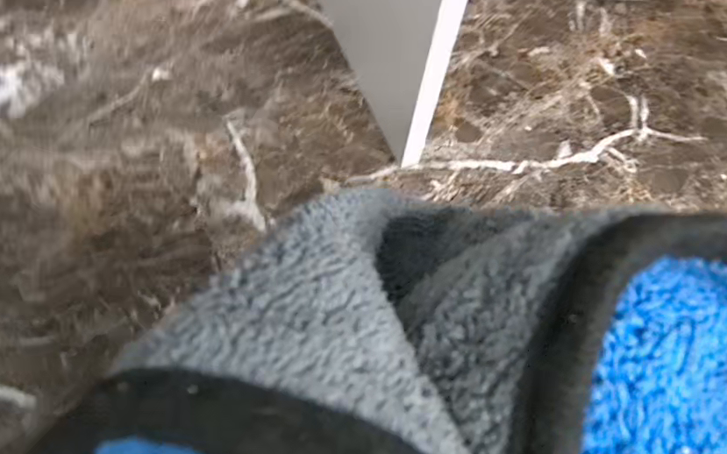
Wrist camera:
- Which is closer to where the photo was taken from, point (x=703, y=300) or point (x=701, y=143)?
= point (x=703, y=300)
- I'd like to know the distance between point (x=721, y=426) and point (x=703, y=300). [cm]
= 1.8
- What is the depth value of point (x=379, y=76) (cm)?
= 30.4
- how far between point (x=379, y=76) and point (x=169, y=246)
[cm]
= 12.2
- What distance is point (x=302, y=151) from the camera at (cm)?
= 31.2
